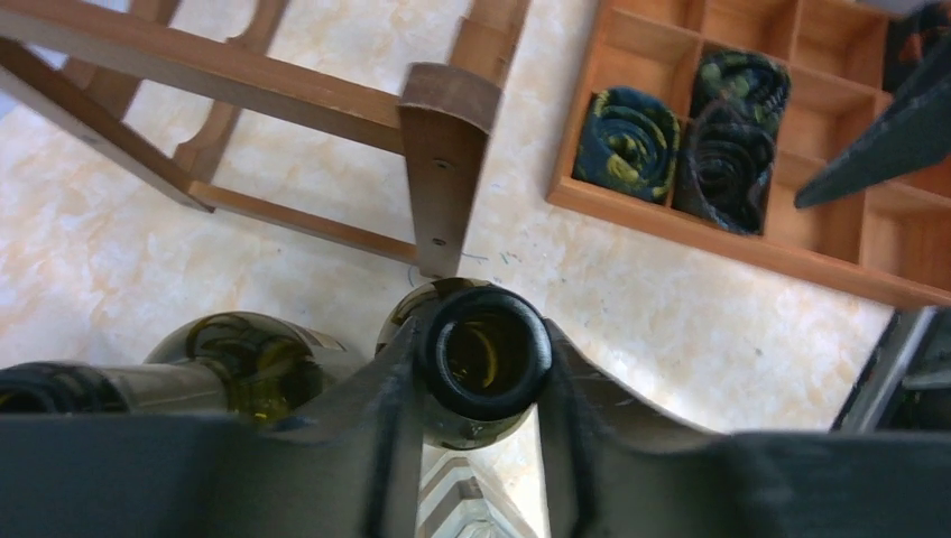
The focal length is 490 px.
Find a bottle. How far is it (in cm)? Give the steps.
Location: (483, 350)
Endpoints: (424, 382), (542, 318)
Apparent size = sqrt((542 - 424)**2 + (382 - 318)**2) = 134 px
True size ~ 3.1 cm
Depth = focal length * true size / apparent size = 490 * 3.1 / 134 = 11.3 cm
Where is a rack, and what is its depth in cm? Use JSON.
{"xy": [862, 246], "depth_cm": 39.5}
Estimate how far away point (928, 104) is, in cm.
18.7
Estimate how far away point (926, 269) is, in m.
0.420
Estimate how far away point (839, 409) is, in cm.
41.6
